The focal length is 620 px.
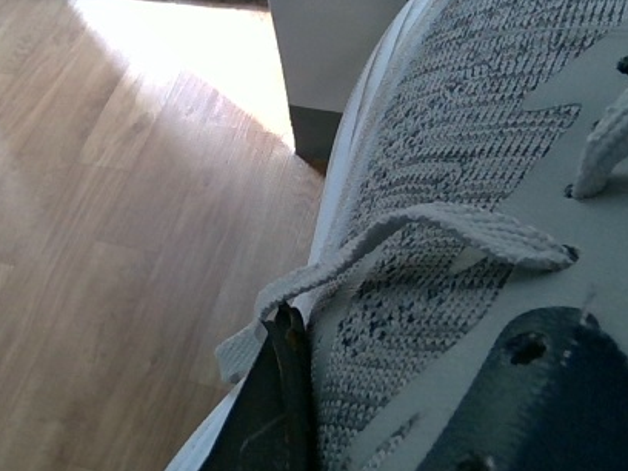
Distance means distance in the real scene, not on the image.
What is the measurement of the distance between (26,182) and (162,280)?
318mm

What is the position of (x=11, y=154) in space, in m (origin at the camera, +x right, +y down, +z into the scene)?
(-0.517, -0.137, 0.997)

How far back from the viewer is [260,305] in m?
0.11

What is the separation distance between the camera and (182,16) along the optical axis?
116.0 cm

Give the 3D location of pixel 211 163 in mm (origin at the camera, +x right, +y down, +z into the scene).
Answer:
(-162, -113, 955)

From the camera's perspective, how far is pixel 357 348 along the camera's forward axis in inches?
3.45

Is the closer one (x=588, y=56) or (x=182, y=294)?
(x=588, y=56)

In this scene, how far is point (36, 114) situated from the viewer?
41.03 inches

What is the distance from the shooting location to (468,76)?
0.368 feet

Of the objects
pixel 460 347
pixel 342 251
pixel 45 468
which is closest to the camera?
pixel 460 347

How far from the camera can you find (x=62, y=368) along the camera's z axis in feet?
2.60

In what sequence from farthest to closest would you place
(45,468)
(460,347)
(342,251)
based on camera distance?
1. (45,468)
2. (342,251)
3. (460,347)

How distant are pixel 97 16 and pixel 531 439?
1.29 m

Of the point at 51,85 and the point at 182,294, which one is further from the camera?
the point at 51,85

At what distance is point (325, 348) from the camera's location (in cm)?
9.2

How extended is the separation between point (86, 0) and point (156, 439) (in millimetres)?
914

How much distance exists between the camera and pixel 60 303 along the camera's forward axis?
0.84m

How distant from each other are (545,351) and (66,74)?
46.44 inches

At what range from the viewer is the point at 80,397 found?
771 millimetres

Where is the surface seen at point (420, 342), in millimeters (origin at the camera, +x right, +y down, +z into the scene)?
(14, 14, 82)

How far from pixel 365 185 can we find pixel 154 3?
121.1cm

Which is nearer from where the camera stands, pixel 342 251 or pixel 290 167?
pixel 342 251

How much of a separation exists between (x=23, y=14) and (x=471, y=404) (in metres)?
1.38
